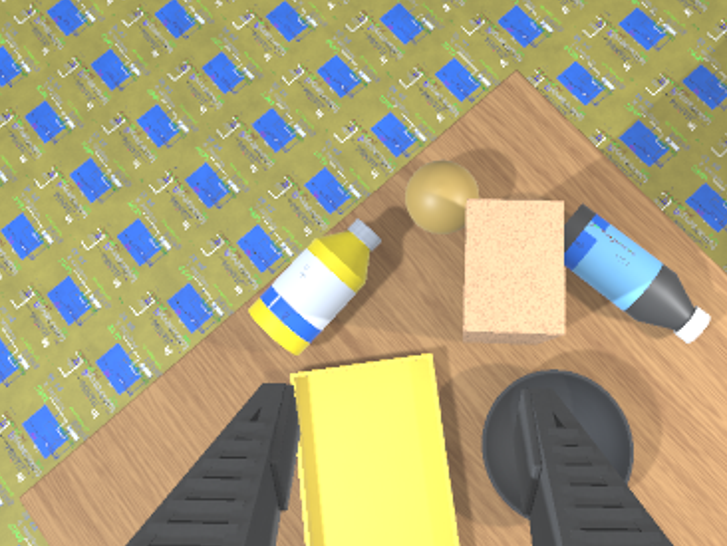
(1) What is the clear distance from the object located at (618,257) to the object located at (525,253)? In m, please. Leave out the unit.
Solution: 0.006
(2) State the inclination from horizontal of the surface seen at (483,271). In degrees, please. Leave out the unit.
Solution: 0
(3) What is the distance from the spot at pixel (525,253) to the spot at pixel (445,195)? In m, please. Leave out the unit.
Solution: 0.140
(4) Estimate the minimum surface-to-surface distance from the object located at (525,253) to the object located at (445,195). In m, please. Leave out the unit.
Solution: 0.011
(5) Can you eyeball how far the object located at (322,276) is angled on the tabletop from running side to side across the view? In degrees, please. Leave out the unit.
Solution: 47
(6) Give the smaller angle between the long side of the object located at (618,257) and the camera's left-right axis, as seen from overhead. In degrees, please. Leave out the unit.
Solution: 41
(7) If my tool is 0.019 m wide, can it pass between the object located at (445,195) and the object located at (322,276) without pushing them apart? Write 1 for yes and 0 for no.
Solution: 1
